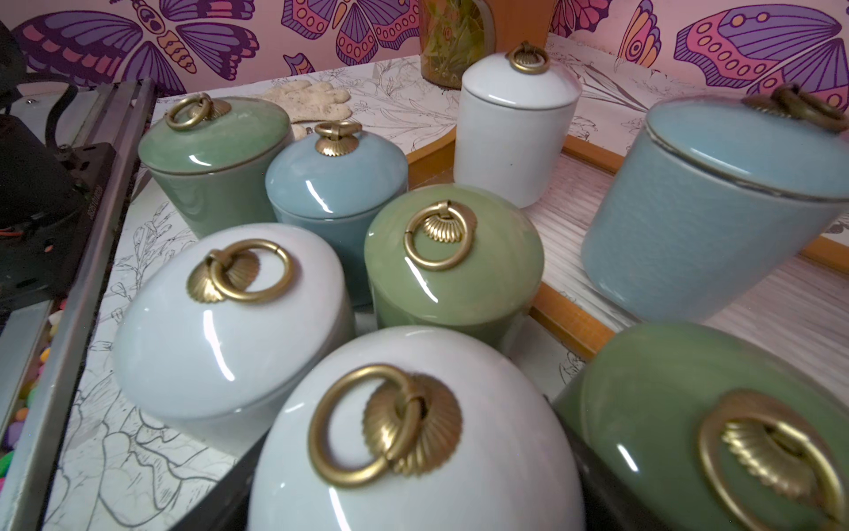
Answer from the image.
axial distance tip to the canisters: 2.9 cm
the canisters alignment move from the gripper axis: right by 1.2 cm, then up by 3.7 cm
